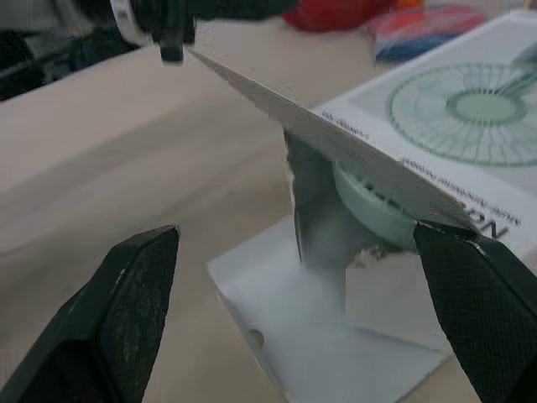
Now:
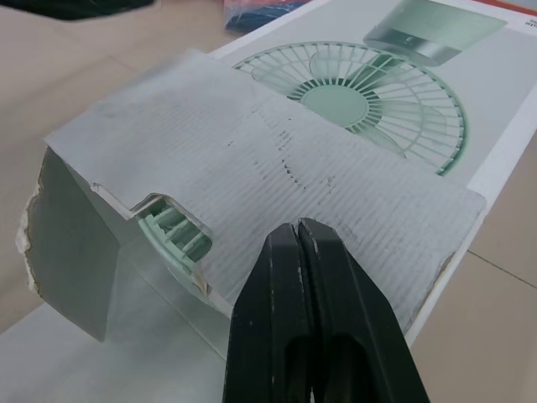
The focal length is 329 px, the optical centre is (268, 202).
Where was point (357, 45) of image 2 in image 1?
[505, 66]
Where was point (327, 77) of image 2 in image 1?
[479, 88]
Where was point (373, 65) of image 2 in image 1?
[520, 79]
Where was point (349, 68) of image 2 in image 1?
[498, 82]
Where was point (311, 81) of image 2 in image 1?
[466, 90]
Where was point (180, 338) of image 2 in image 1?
[343, 270]
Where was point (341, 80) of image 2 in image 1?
[491, 90]
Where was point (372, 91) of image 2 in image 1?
[519, 97]
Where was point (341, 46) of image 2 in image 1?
[491, 68]
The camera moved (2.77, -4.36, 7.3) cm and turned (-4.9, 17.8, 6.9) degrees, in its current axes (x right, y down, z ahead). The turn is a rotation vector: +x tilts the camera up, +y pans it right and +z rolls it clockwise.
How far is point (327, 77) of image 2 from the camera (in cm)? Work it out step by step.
Same point in image 1: (479, 88)
Lens distortion: small
Corrected for the turn = (479, 88) rotated by (4.9, -17.8, -6.9) degrees = (345, 55)
Disparity in y = 55 - 77 = -22 px
Pixels from centre = 55 - 202 = -147 px
Depth = (focal length * move down - pixels from centre * move ahead) / disparity = (329 * (-4.36) - (-147) * 7.3) / (-22) = (-1434.44 - (-1073.1)) / (-22) = -361.34 / (-22) = 16.4 cm
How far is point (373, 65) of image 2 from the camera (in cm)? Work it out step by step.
Same point in image 1: (520, 79)
Lens distortion: small
Corrected for the turn = (520, 79) rotated by (4.9, -17.8, -6.9) degrees = (376, 47)
Disparity in y = 47 - 65 = -18 px
Pixels from centre = 47 - 202 = -155 px
Depth = (focal length * move down - pixels from centre * move ahead) / disparity = (329 * (-4.36) - (-155) * 7.3) / (-18) = (-1434.44 - (-1131.5)) / (-18) = -302.94 / (-18) = 16.8 cm
